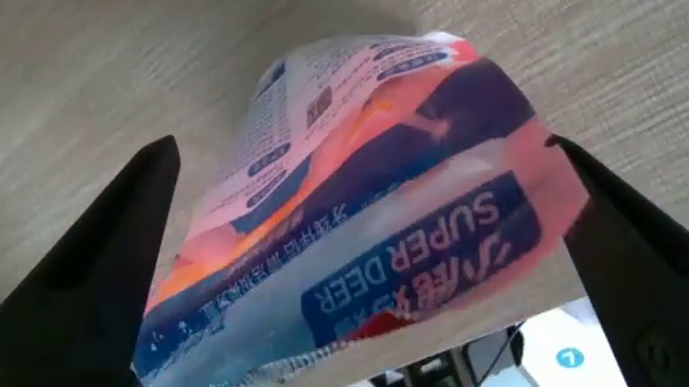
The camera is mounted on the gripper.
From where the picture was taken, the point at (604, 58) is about 21.1 centimeters away.
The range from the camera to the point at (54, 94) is 25.6 centimeters.
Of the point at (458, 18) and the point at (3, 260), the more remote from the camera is the point at (3, 260).
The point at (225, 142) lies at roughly 25.1 centimeters from the camera.
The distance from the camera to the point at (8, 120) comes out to 26.8 centimeters.
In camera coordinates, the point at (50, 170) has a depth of 27.6 centimeters.
